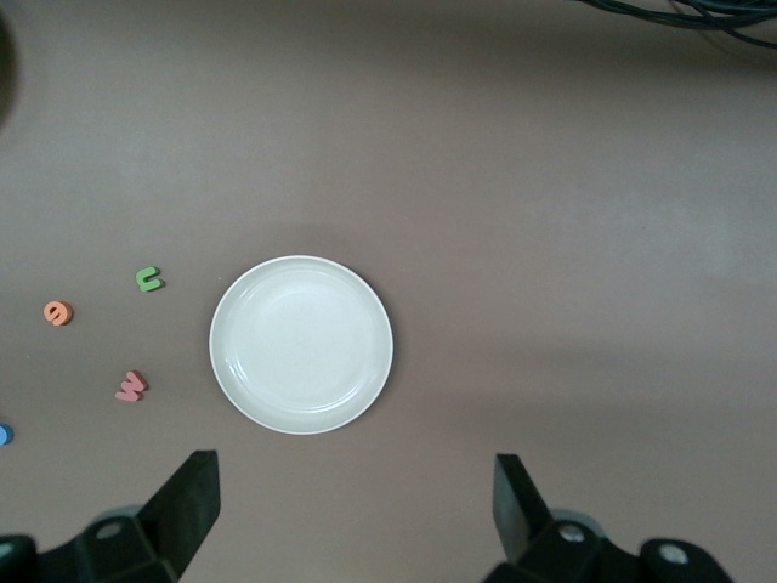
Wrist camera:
**Forward gap along the tool axis between gripper tips and the plate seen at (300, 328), in m? Roughly is fine.**
0.36 meters

**Estimate the left/right move needed to align the gripper with the plate. Give it in m. Roughly is fine.**
Left by 0.09 meters

